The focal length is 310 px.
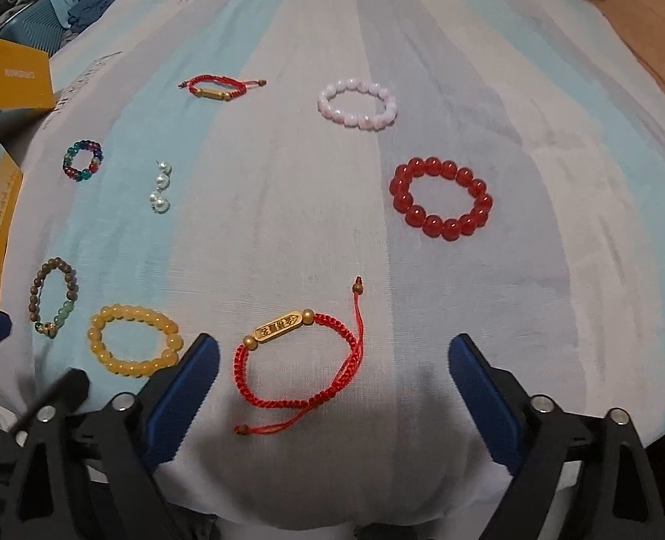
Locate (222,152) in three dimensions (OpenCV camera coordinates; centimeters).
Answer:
(-9.2, -9.8, 23.5)

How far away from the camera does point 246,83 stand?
0.887 feet

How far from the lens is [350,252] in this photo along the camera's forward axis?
198 millimetres

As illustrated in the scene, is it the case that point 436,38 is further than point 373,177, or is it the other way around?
point 436,38

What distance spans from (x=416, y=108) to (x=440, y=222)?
13.7cm

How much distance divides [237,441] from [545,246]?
0.25 m

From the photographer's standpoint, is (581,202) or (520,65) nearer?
(581,202)

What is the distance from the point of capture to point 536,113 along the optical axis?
267mm

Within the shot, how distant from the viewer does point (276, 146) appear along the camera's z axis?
0.24 m

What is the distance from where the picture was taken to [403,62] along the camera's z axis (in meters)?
0.30

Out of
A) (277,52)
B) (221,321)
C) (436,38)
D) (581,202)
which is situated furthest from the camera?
(436,38)

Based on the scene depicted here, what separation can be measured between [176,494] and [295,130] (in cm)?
28.6

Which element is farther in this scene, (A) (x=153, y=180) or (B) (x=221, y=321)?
(A) (x=153, y=180)

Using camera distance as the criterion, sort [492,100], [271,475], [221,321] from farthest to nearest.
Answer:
1. [492,100]
2. [221,321]
3. [271,475]

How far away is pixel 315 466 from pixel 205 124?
0.29 meters

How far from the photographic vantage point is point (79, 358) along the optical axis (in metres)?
0.17

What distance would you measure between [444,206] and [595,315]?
0.15 meters

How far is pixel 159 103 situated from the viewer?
27.6 cm

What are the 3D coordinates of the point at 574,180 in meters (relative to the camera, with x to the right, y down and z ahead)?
(0.235, -0.084, 0.225)

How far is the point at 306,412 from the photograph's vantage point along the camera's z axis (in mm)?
158

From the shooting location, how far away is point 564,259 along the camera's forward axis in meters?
0.19

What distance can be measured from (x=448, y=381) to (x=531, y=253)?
0.378 ft

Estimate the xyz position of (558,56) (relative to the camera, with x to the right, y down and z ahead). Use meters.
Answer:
(0.444, -0.413, 0.376)
